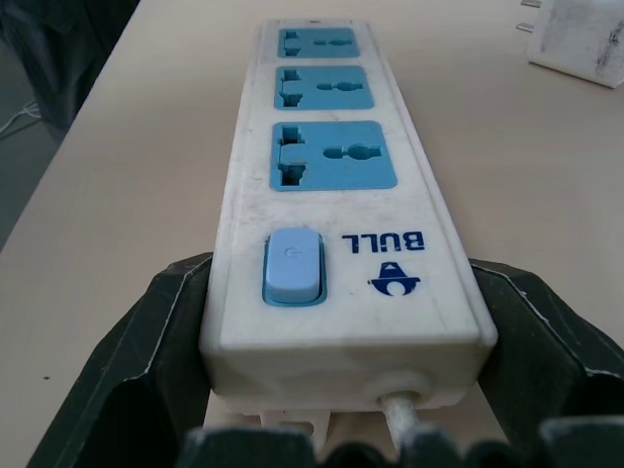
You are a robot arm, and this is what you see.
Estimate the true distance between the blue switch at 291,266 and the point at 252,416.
Going straight from the blue switch at 291,266 to the point at 252,416 covers 4.8cm.
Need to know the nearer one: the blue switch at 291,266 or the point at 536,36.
Between the blue switch at 291,266 and the point at 536,36, the one closer to the camera is the blue switch at 291,266.
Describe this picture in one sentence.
A white power strip with blue sockets and a blue switch lies on a pale tabletop between the dark jaws of a gripper.
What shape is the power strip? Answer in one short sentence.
It is a long rectangular block.
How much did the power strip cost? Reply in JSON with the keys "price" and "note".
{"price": null, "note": "The price can't be told from the photo."}
